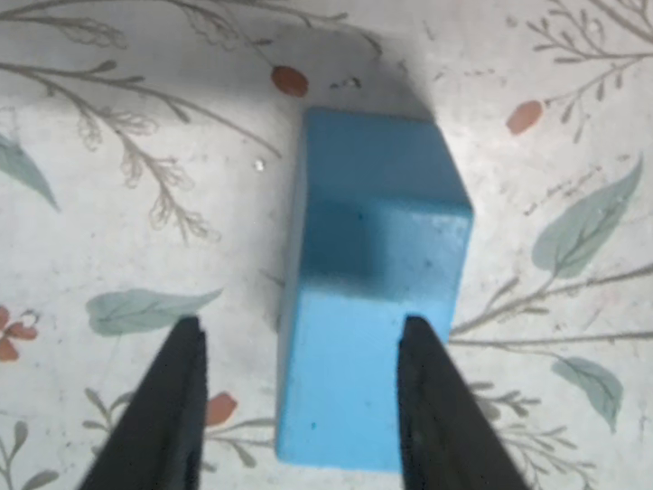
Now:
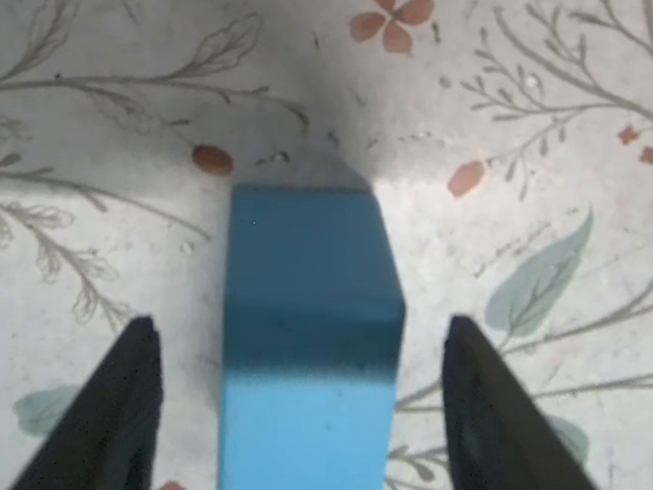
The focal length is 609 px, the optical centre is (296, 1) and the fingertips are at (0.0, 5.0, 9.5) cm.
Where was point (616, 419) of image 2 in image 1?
[650, 370]
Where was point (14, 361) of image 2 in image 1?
[91, 260]
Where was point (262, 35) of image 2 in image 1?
out of view
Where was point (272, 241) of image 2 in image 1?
[339, 164]
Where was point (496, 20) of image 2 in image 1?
out of view
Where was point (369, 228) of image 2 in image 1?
[429, 158]
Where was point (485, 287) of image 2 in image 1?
[534, 226]
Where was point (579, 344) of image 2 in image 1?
[620, 291]
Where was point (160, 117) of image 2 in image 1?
[245, 36]
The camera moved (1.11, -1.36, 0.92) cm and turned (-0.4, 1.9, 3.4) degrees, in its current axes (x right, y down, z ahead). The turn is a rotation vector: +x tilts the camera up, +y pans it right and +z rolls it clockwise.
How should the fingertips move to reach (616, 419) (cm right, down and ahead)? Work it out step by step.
In image 1: (650, 370)
Lens distortion: small
Without the rotation = (650, 370) rotated by (0.4, -1.9, -3.4) degrees = (643, 337)
Parallax in y = 337 − 419 = -82 px
Pixels from centre = 337 − 1 = 336 px
Depth = (focal length × move down − pixels from centre × move ahead) / parallax = (609 × (-1.36) − 336 × 0.92) / (-82) = (-828.24 − 309.12) / (-82) = -1137.36 / (-82) = 13.9 cm
Right of the camera ≈ 7.3 cm
Down from the camera ≈ 8.9 cm
From the fingertips = (right, down, depth) − fingertips = (7.3, 8.9, 13.9) − (0.0, 5.0, 9.5) = (7.3, 3.9, 4.4) cm
Would the fingertips close on that exact spot? no
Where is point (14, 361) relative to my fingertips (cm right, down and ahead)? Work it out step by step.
In image 1: (91, 260)
Lens distortion: small
Without the rotation = (91, 260) rotated by (0.4, -1.9, -3.4) degrees = (85, 270)
Parallax in y = 270 − 361 = -91 px
Pixels from centre = 270 − 1 = 269 px
Depth = (focal length × move down − pixels from centre × move ahead) / parallax = (609 × (-1.36) − 269 × 0.92) / (-91) = (-828.24 − 247.48) / (-91) = -1075.72 / (-91) = 11.8 cm
Right of the camera ≈ -5.5 cm
Down from the camera ≈ 6.5 cm
From the fingertips = (right, down, depth) − fingertips = (-5.5, 6.5, 11.8) − (0.0, 5.0, 9.5) = (-5.5, 1.5, 2.3) cm
Would the fingertips close on that exact spot? no
